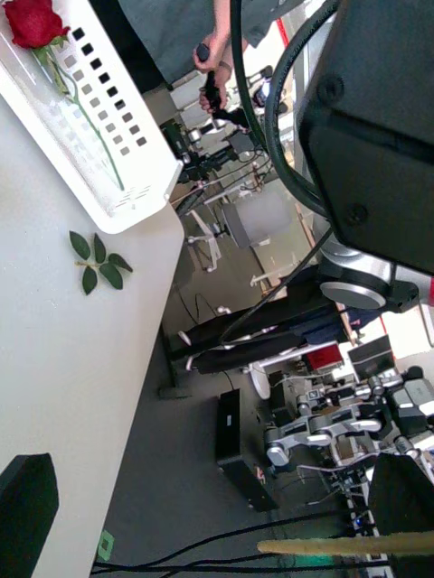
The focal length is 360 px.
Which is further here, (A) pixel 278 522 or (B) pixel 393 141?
(A) pixel 278 522

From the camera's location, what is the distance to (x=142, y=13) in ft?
3.619

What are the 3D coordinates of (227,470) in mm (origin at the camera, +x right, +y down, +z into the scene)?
(78, 1145, 2226)

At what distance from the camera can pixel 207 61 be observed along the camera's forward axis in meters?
1.173

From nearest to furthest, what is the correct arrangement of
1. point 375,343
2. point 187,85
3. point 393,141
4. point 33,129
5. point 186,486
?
point 393,141 < point 33,129 < point 186,486 < point 375,343 < point 187,85

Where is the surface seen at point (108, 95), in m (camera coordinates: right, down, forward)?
(-0.202, -0.367, 0.664)

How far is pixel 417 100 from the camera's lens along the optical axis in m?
0.058

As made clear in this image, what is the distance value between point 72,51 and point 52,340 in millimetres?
542

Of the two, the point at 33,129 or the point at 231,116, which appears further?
the point at 231,116

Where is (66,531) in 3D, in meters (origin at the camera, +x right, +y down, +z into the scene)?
(-0.135, 0.221, 0.318)

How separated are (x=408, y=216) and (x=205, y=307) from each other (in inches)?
123.01

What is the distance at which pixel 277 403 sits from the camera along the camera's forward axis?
12.025 ft

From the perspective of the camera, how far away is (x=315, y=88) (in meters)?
0.063

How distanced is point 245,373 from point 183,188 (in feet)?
8.291

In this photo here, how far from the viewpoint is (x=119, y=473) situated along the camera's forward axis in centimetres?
145.8

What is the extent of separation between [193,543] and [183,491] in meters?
0.229

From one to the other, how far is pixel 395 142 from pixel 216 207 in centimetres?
452.4

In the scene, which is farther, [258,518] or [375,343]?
[375,343]

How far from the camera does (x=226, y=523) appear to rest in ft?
6.826

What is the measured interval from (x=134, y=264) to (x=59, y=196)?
174mm

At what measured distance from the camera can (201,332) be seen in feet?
7.884

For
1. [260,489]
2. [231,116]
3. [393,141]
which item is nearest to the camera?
[393,141]

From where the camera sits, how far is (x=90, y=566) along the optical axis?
326 millimetres
